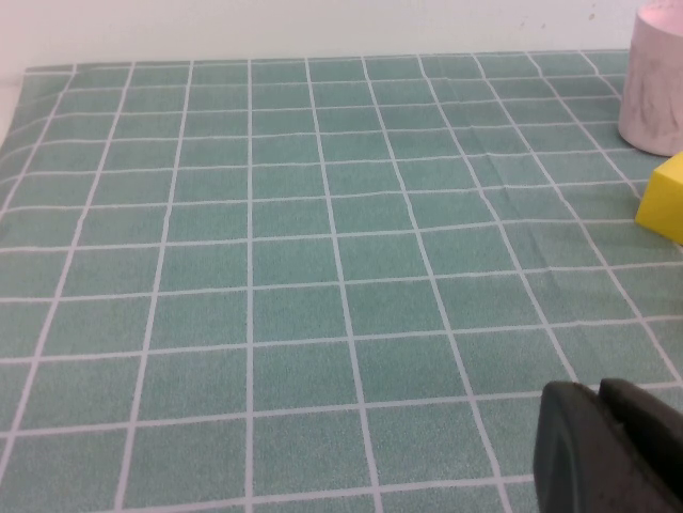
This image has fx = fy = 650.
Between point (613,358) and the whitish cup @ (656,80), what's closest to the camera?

Point (613,358).

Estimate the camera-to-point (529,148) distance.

458 mm.

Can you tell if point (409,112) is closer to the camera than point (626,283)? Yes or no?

No.

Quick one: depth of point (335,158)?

444 mm.

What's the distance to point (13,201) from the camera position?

398 mm.

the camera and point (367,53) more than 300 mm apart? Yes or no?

Yes.

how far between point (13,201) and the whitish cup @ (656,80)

409 mm.

